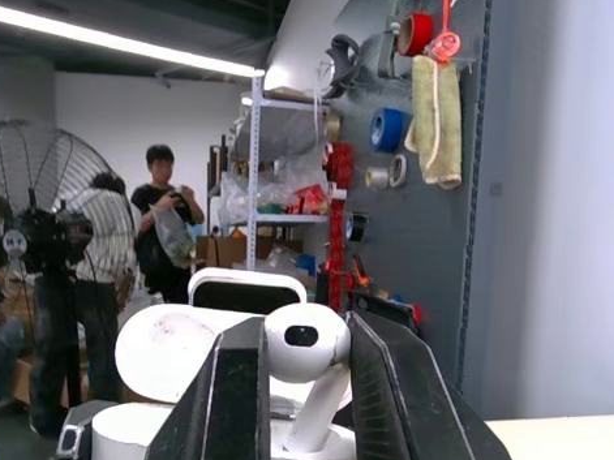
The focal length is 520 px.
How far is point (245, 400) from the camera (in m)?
0.07
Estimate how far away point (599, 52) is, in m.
0.89
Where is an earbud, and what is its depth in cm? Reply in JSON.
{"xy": [305, 343], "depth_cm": 9.5}
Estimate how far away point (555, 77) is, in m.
0.98
